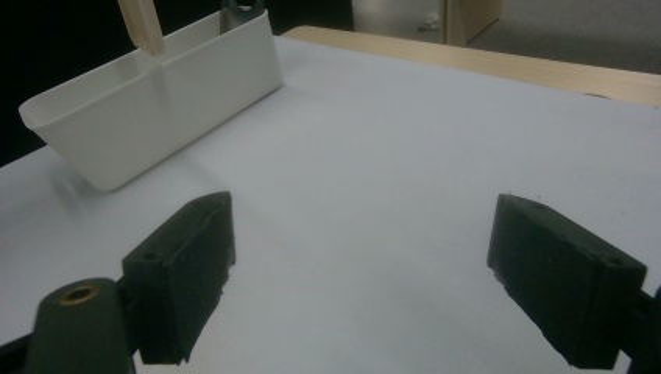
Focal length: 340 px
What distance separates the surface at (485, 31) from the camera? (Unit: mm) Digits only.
1966
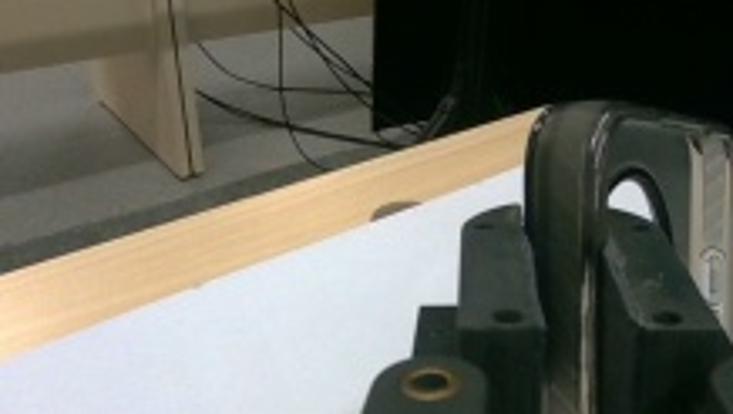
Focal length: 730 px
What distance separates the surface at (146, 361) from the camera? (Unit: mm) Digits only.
355
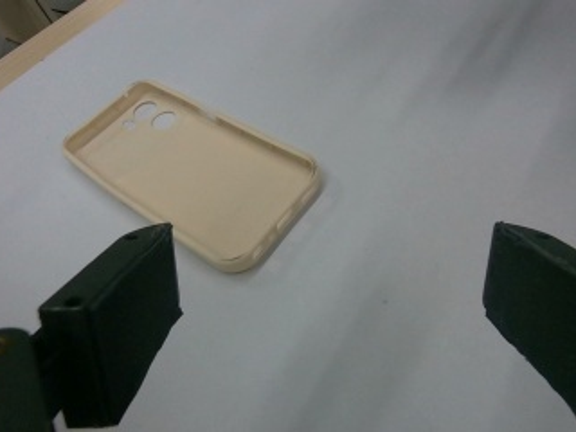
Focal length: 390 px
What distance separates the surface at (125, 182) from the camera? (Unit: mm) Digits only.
248
